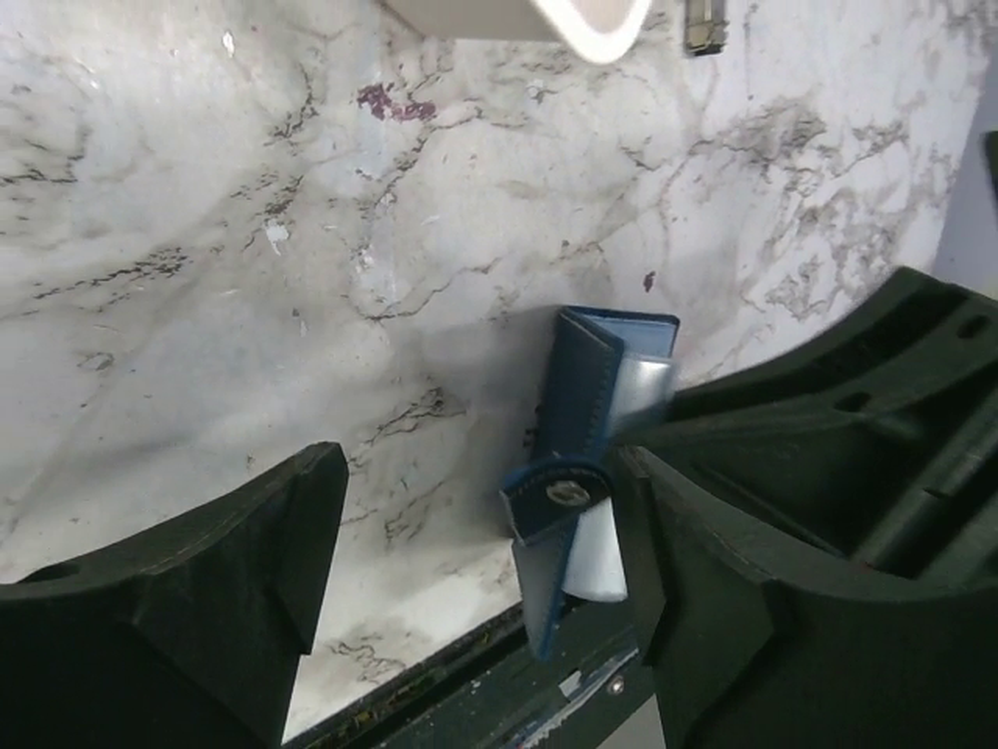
Input: How far is the navy-blue bifold card holder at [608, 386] from the end effector fingertips? Reply in plain English.
Output: The navy-blue bifold card holder lies roughly 6.5 cm from the fingertips.
